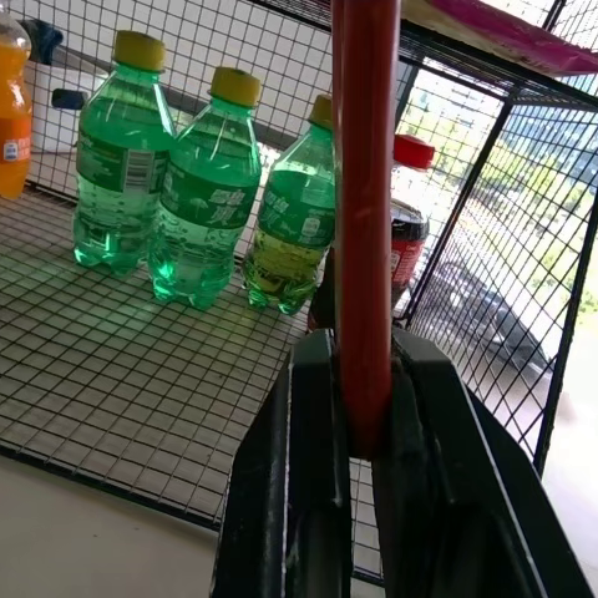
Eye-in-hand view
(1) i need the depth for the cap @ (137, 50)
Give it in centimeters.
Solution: 29.4
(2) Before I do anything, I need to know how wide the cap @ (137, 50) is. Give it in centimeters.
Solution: 2.0
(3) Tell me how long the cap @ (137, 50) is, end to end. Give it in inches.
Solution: 1.1
